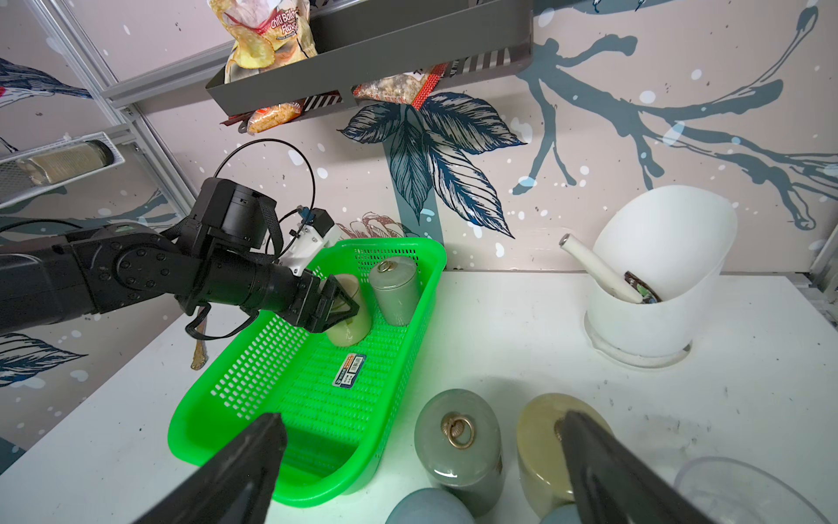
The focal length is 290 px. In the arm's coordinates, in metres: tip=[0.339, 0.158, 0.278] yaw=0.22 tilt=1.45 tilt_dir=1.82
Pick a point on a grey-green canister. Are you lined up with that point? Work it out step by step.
Grey-green canister: pixel (397, 290)
Going straight down, the gripper lands: below the image
Error right in the image ≈ -0.074 m
Error up in the image ≈ 0.305 m
Image right, in the arm's axes = (cos(yaw), sin(yaw)) = (cos(0.22), sin(0.22)) = (0.976, 0.218)
Image up, in the arm's axes = (-sin(yaw), cos(yaw)) = (-0.218, 0.976)
Move = error right * image right + error up * image up = -0.074 * (0.976, 0.218) + 0.305 * (-0.218, 0.976) = (-0.139, 0.282) m
Goal = tip + move = (0.339, 0.158) + (-0.139, 0.282) = (0.200, 0.440) m
Distance to move = sqrt((-0.139)^2 + 0.282^2) = 0.314 m
Lined up (within 0.02 m)? 0.314 >= 0.02, so no
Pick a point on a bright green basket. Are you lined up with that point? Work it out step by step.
Bright green basket: pixel (190, 435)
Going straight down, the gripper lands: below the image
Error right in the image ≈ -0.296 m
Error up in the image ≈ 0.118 m
Image right, in the arm's axes = (cos(yaw), sin(yaw)) = (cos(0.22), sin(0.22)) = (0.976, 0.218)
Image up, in the arm's axes = (-sin(yaw), cos(yaw)) = (-0.218, 0.976)
Move = error right * image right + error up * image up = -0.296 * (0.976, 0.218) + 0.118 * (-0.218, 0.976) = (-0.315, 0.051) m
Goal = tip + move = (0.339, 0.158) + (-0.315, 0.051) = (0.024, 0.209) m
Distance to move = sqrt((-0.315)^2 + 0.051^2) = 0.319 m
Lined up (within 0.02 m)? 0.319 >= 0.02, so no
